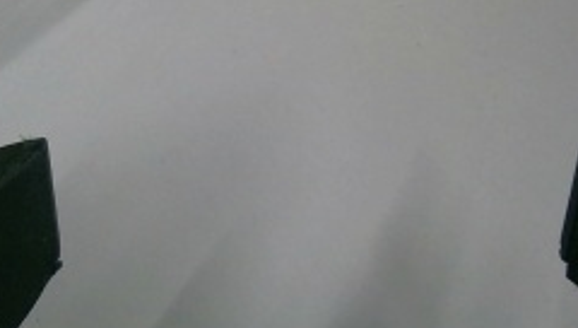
**Depth estimate for the point at (480, 47), please.**
201mm

**Depth estimate for the point at (441, 73), please.**
190mm

**Depth estimate for the point at (111, 314), please.**
128mm

**Depth estimate for the point at (114, 213), please.**
143mm

**Depth estimate for the point at (511, 66), please.**
197mm

**Depth estimate for the point at (360, 10), please.**
204mm

**how far away is the point at (109, 220) from the camera in this shot**
141mm

